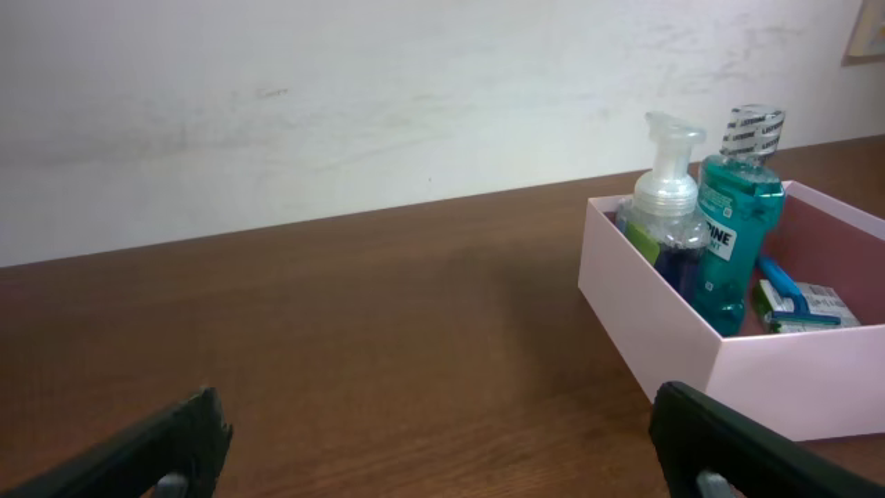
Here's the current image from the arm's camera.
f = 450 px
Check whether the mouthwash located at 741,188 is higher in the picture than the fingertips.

Yes.

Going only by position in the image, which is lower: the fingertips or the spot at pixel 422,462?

The spot at pixel 422,462.

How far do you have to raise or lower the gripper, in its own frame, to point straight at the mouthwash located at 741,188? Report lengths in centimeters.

Down: 2.6 centimeters.

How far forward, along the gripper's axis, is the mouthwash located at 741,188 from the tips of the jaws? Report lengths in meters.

0.225 meters.

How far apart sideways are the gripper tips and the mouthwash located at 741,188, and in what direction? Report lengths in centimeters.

Right: 20.6 centimeters.

